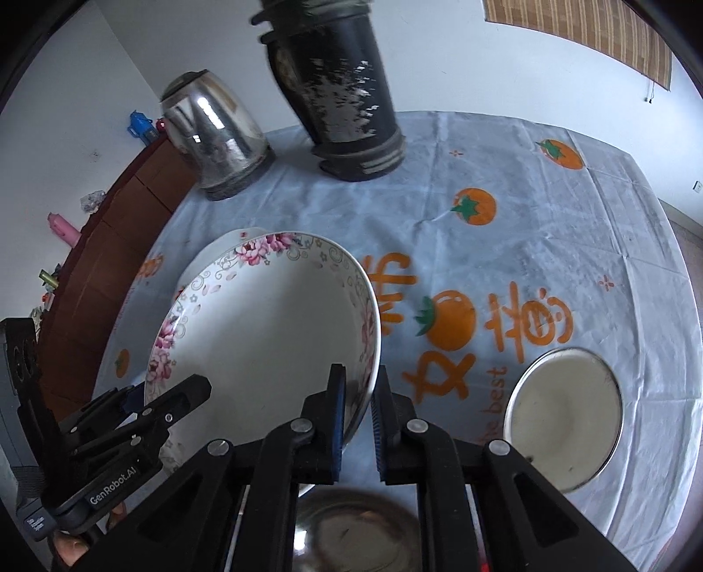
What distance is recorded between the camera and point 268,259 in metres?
0.180

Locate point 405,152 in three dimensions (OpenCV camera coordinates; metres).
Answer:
(0.073, -0.215, 0.339)

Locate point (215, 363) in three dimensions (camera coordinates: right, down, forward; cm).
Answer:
(-10.2, 4.4, 17.7)

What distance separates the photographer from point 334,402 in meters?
0.094

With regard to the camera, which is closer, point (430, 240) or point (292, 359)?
point (292, 359)

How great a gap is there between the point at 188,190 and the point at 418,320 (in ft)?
7.538

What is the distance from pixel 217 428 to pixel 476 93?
600 millimetres

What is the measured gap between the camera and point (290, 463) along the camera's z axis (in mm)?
62

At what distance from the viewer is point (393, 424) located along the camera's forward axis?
0.079 meters

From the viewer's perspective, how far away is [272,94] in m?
0.449

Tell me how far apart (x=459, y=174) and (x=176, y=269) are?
461mm

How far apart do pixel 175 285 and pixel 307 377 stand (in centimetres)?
34.4

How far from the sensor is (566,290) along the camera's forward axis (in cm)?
21.0

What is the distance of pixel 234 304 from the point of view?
0.615 feet

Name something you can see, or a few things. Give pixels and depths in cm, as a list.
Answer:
- steel bowl (562,417): 16.2 cm

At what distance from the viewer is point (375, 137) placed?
0.292 m

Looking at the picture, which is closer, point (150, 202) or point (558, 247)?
point (558, 247)

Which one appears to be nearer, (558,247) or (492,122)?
(558,247)
